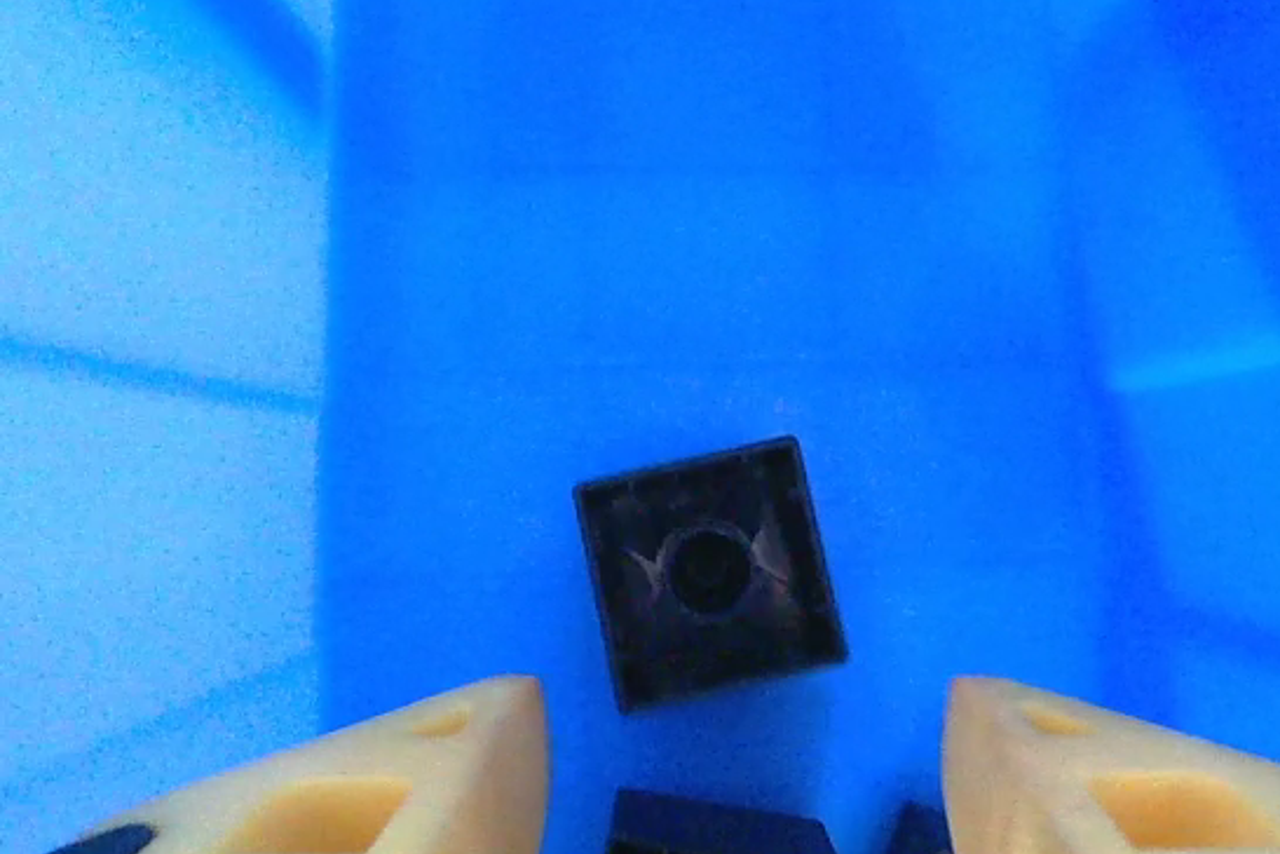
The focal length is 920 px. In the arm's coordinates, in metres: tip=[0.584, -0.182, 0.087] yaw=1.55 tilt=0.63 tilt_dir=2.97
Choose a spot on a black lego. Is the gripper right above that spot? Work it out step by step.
Black lego: pixel (709, 568)
Spot straight below the gripper: (713, 672)
Error right in the picture ≈ 0.000 m
Error up in the picture ≈ 0.014 m
Picture right, in the arm's axes = (cos(yaw), sin(yaw)) = (cos(1.55), sin(1.55)) = (0.021, 1.000)
Picture up, in the arm's axes = (-sin(yaw), cos(yaw)) = (-1.000, 0.021)
Move = error right × picture right + error up × picture up = 0.000 × (0.021, 1.000) + 0.014 × (-1.000, 0.021) = (-0.014, 0.000) m
New position = tip + move = (0.584, -0.182) + (-0.014, 0.000) = (0.570, -0.182) m
Distance to move = √((-0.014)² + 0.000²) = 0.014 m
Lined up (within 0.02 m)? 0.014 < 0.02, so yes
